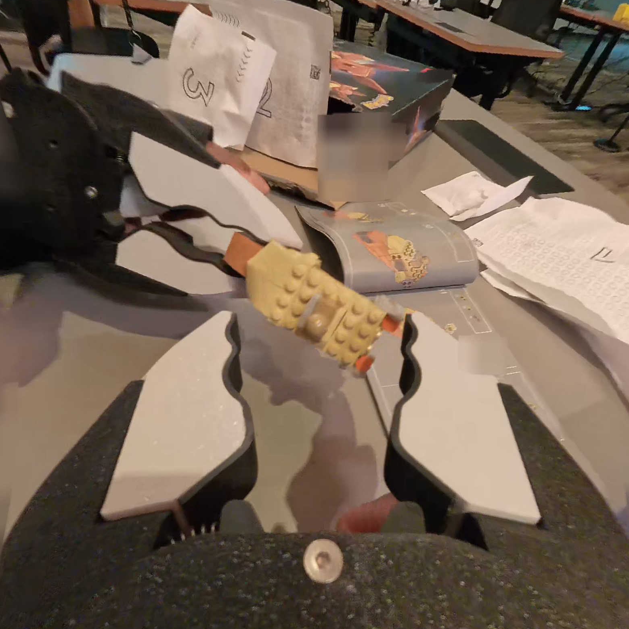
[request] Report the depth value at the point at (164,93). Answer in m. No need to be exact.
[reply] Depth: 0.53 m.
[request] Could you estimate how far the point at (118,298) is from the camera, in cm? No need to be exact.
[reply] Approximately 26 cm.
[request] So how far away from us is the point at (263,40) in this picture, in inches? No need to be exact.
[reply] About 14 in.
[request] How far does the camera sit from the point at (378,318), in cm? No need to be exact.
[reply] Roughly 14 cm.
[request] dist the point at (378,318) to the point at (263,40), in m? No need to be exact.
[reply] The distance is about 0.37 m.
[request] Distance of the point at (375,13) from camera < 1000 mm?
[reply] no
